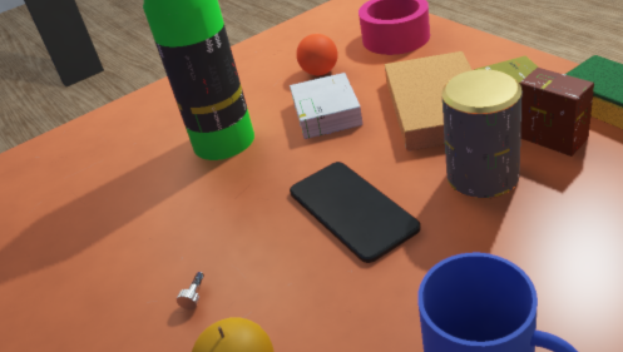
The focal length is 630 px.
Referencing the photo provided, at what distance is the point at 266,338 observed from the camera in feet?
1.600

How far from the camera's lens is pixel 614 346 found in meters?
0.472

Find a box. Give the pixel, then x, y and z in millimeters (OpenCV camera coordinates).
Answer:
(326, 105), at (18, -84, 753)

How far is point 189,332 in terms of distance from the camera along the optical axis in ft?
1.839

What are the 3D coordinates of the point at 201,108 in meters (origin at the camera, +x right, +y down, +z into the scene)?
(-0.121, -0.075, 0.708)

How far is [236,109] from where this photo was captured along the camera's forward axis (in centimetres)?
72.7

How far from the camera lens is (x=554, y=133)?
64.4cm

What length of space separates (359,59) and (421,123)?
0.750 feet

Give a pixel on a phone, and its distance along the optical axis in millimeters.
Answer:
(355, 212), 628 millimeters

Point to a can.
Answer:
[481, 133]

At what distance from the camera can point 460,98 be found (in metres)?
0.570

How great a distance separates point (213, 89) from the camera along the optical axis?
2.286 ft

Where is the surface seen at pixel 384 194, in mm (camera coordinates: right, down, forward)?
(74, 19, 641)

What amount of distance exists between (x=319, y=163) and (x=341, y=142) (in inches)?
1.73

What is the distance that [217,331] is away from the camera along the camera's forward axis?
1.580 ft
